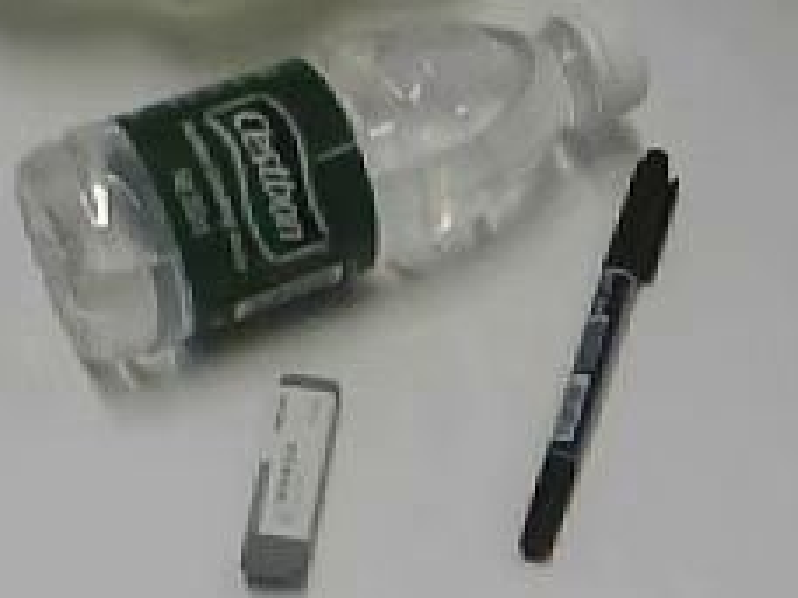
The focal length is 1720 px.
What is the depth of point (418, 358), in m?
0.46
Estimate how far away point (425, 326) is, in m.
0.47
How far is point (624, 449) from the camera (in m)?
0.45
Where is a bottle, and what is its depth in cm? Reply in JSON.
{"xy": [183, 218], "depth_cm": 42.0}
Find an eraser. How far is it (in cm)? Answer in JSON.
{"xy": [309, 403], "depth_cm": 43.9}
